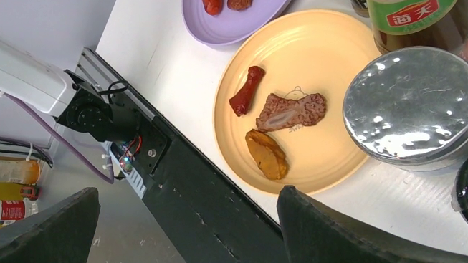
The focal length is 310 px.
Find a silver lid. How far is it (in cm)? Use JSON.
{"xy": [415, 98], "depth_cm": 14.8}
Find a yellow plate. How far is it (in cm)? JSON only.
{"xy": [314, 48], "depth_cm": 33.4}
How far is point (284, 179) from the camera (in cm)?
34.1
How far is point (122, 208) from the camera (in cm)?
56.1
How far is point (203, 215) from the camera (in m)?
0.43
